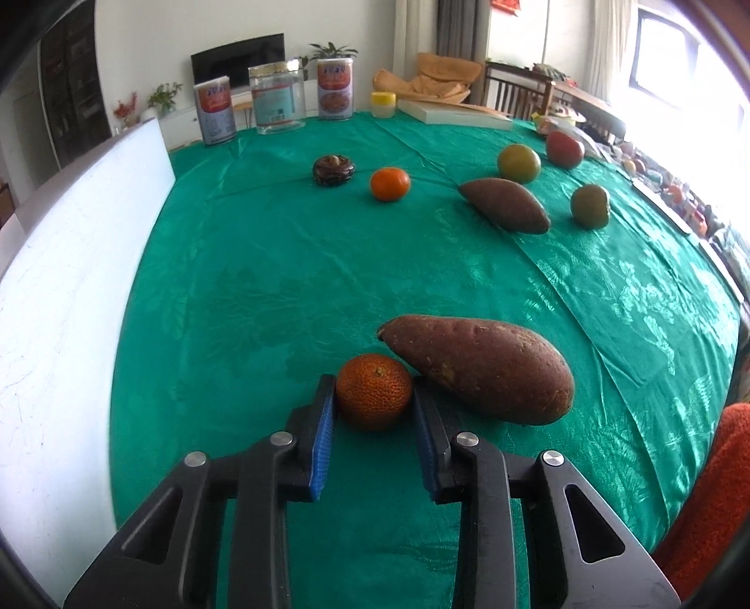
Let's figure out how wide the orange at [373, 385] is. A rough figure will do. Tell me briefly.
29 millimeters or so.
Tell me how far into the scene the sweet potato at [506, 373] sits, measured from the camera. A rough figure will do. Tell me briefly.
Its depth is about 102 millimeters.
